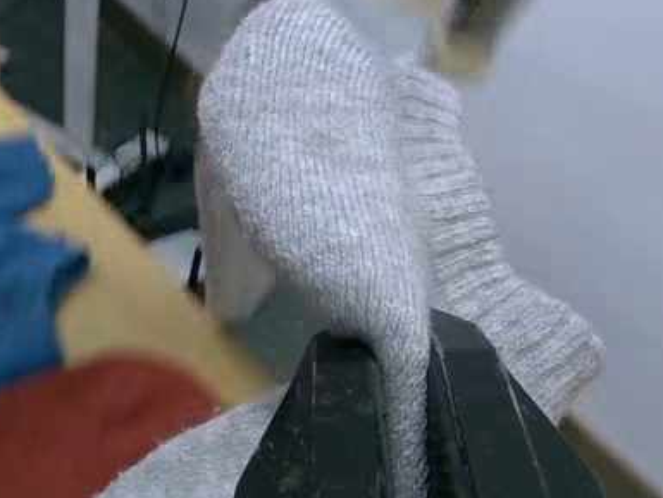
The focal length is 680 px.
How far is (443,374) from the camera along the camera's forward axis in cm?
7.4

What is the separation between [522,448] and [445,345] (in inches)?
0.66

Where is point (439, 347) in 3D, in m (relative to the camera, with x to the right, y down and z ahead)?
(0.013, 0.012, 0.078)

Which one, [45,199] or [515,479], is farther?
[45,199]

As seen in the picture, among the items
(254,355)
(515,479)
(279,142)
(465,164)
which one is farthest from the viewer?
(254,355)

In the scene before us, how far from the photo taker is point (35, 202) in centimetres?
32.3

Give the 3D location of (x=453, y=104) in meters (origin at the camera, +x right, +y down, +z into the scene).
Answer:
(0.026, -0.031, 0.142)

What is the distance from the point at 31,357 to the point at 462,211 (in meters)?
0.194

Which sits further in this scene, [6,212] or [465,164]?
[6,212]

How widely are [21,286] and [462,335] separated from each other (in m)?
0.241

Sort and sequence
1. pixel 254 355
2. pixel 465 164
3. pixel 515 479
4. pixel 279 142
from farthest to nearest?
pixel 254 355 → pixel 465 164 → pixel 279 142 → pixel 515 479

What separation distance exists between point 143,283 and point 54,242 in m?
0.043

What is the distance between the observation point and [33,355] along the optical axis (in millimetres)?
254

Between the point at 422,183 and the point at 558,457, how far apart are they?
69mm

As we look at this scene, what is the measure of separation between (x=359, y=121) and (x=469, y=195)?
35 mm

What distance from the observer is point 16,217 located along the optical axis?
1.025 ft

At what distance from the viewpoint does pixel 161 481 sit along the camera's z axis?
0.315 feet

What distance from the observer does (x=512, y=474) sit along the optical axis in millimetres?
62

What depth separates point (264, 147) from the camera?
0.314ft

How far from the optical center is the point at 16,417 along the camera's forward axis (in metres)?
0.232

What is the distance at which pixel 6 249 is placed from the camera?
0.946 ft

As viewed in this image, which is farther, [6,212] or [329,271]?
[6,212]

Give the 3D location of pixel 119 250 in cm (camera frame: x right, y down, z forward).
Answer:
(-9.9, 0.1, 31.4)
